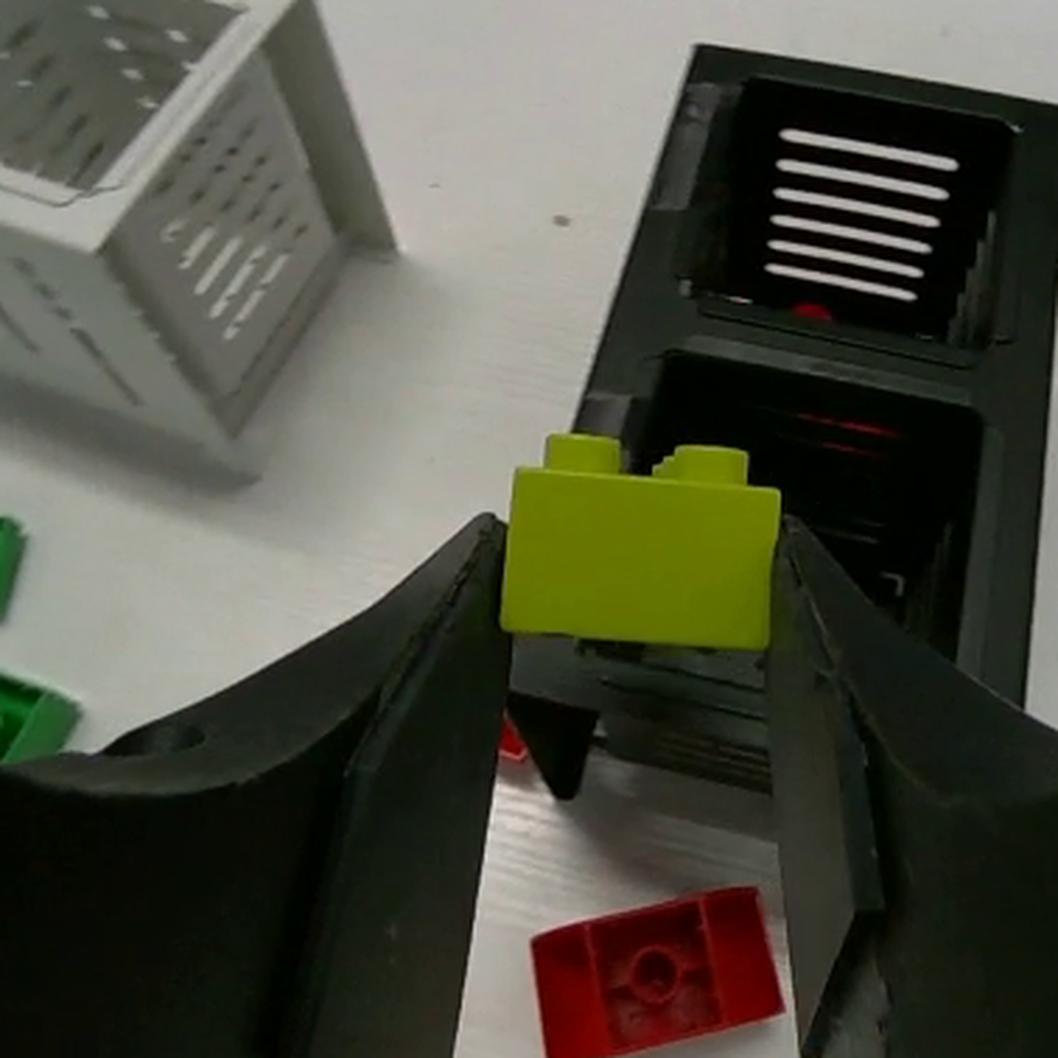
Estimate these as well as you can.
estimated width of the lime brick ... 19 millimeters
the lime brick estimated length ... 31 millimeters
